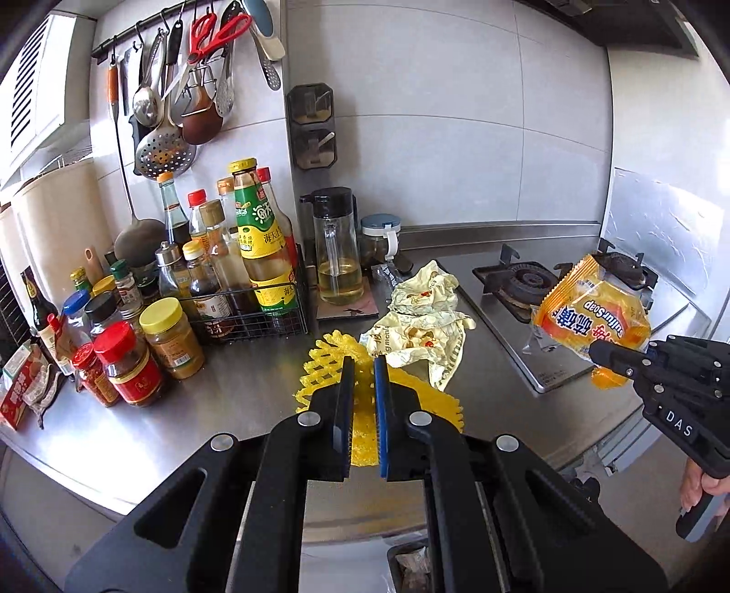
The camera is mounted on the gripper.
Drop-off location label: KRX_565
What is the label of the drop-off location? The drop-off location label is KRX_565.
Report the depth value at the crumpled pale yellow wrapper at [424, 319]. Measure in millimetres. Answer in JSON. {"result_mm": 367}
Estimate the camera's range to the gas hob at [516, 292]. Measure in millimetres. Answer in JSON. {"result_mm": 469}
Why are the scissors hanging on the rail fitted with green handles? The scissors' handles are red, not green.
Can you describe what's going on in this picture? A kitchen counter is seen from behind a black two-jawed gripper, which is in front of some yellow, mesh-like material. Bottles and jars crowd the left side under a rail of hanging utensils, and a stove sits on the right. Another black gripper, held by a hand, is holding an orange packet.
